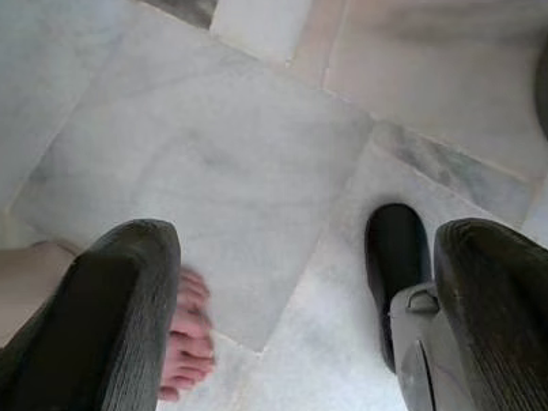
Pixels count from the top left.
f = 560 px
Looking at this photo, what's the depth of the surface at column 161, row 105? Close to 26.5 in.
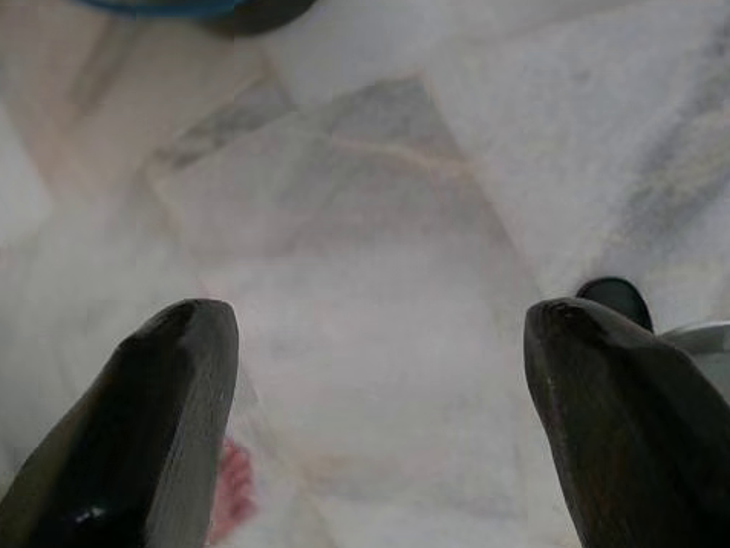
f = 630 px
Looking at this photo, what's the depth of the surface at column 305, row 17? Close to 26.0 in.
